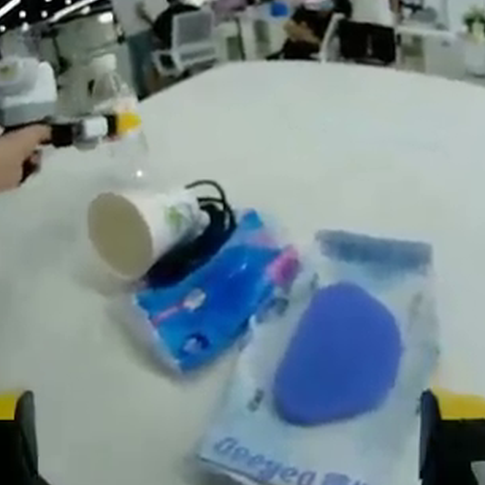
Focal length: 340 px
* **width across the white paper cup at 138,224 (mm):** 57
